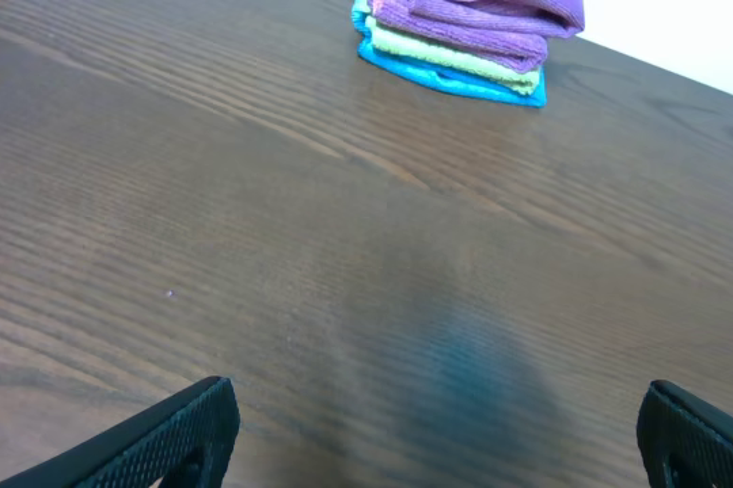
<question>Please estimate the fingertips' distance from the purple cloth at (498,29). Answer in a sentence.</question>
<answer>The purple cloth at (498,29) is 0.334 meters away.</answer>
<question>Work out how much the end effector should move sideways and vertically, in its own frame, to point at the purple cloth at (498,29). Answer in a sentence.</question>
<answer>The gripper should go 0.052 meters to the right and 0.073 meters up.</answer>
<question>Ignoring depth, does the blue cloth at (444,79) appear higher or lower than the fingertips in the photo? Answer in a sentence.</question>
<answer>In the photo, the blue cloth at (444,79) appears higher than the fingertips.</answer>
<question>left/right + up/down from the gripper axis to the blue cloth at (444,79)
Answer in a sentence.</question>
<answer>The alignment correction needed for the blue cloth at (444,79) in the gripper's own frame is 0.009 meters to the right and 0.033 meters up.</answer>
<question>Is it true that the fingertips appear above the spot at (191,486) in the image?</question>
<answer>Yes.</answer>
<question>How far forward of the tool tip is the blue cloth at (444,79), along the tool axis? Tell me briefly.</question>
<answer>0.332 meters in the pointing direction.</answer>
